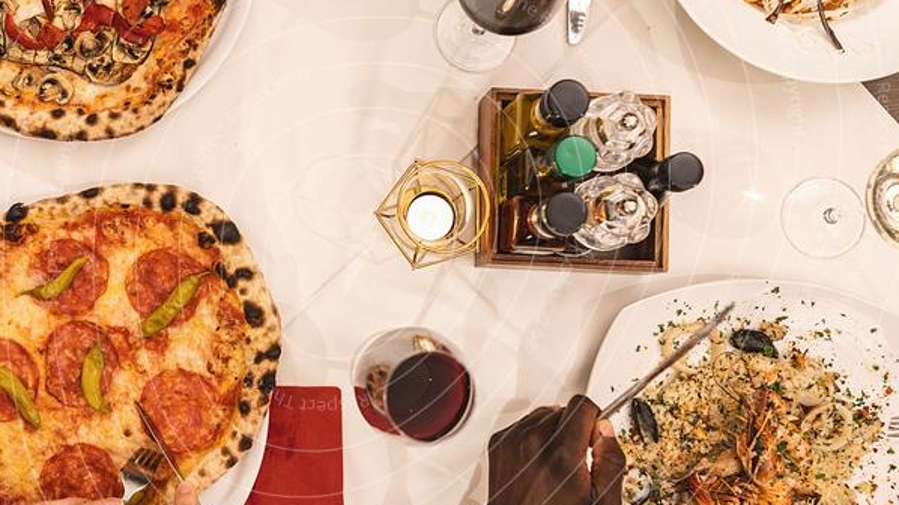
Planning a pinch grasp: is the wooden condiment caddy narrower than the 230 mm finger gap? True or false?
True.
